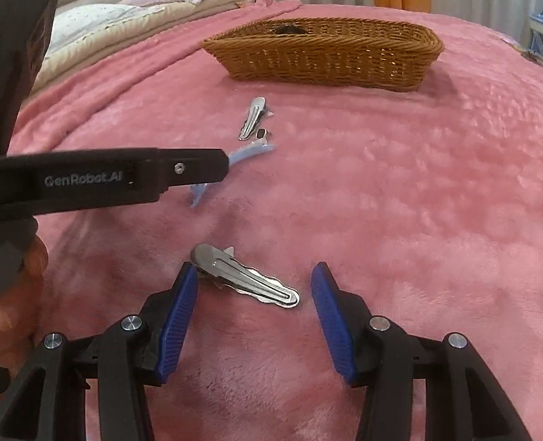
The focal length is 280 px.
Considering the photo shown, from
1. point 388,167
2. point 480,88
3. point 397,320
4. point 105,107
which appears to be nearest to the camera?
point 397,320

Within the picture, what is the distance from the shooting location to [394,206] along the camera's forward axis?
14.5 cm

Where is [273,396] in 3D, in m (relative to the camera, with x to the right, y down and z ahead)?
(0.002, 0.067, 0.090)

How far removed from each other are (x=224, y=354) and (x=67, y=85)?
0.58 meters

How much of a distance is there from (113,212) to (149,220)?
0.117ft

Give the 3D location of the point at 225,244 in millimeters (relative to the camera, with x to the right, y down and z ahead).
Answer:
(-24, 13, 143)

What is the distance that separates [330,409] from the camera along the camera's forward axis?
0.08m

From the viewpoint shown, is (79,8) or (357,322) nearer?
(357,322)

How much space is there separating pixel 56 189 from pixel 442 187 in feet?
0.64

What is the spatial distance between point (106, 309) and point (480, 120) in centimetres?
33.4

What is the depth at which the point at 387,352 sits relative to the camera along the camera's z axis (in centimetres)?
6.7

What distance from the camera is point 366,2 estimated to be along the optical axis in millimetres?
1398

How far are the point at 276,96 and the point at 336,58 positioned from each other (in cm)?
7.6

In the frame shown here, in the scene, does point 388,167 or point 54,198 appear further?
point 388,167

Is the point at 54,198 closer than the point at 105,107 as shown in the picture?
Yes

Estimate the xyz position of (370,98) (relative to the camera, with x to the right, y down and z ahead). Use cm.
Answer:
(9.9, -11.8, 24.2)

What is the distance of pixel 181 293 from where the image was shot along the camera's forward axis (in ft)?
0.31

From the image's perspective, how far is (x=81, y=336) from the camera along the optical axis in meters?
0.11

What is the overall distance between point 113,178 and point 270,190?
10.0 centimetres

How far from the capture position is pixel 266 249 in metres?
0.14

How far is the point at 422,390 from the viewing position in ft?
0.26

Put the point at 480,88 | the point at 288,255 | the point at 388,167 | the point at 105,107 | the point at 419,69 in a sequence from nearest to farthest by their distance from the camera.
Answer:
1. the point at 288,255
2. the point at 388,167
3. the point at 419,69
4. the point at 480,88
5. the point at 105,107

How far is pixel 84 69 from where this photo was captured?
1.425 ft
